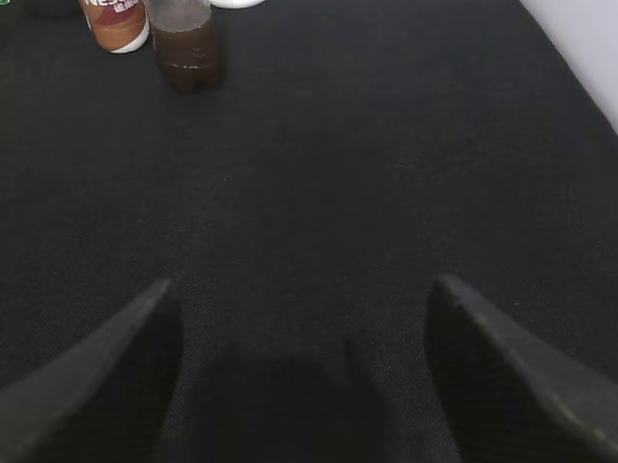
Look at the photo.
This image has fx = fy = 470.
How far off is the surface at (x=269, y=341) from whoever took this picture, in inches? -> 9.0
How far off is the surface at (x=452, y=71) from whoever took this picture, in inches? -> 14.1
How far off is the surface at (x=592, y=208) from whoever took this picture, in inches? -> 11.0
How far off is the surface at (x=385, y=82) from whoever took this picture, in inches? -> 13.8
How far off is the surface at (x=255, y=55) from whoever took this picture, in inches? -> 14.6
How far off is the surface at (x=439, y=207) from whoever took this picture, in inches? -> 11.0
